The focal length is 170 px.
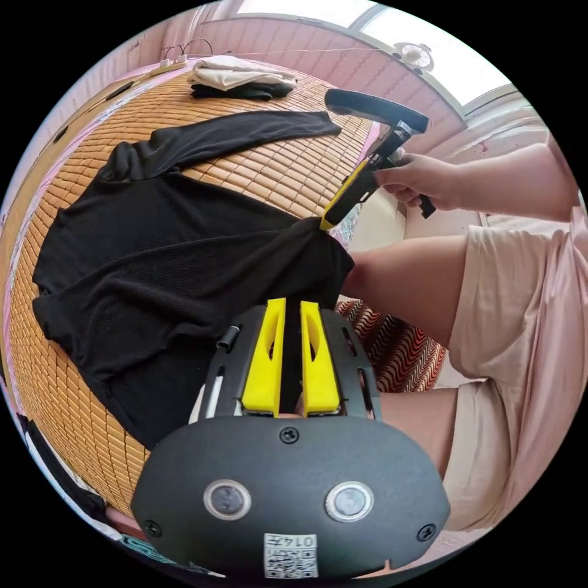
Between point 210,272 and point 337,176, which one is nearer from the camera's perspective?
point 210,272

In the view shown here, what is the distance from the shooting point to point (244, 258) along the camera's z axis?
259 mm

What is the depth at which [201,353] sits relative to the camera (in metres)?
0.223

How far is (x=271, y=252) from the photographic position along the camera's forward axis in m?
0.269

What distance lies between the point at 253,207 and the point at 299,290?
0.169 metres

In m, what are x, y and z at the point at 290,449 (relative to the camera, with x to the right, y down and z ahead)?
(-0.002, 0.046, 0.041)

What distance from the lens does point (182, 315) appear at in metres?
0.216

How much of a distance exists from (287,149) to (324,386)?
47.8 centimetres

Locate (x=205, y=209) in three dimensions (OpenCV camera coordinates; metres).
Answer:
(-0.157, -0.156, 0.249)

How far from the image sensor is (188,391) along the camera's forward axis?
0.676 ft

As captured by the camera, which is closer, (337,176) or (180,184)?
(180,184)

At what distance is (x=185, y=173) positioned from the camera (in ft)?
0.771

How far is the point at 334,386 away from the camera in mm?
67

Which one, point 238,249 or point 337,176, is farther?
point 337,176

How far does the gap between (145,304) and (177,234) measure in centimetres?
12.1

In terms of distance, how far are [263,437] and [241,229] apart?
28.6 cm

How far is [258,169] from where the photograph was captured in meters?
0.293

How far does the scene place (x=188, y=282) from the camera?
228mm

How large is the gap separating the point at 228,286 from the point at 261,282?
0.050 metres

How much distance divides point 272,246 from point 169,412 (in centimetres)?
31.4

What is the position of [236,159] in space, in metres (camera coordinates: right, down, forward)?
(-0.126, -0.294, 0.278)
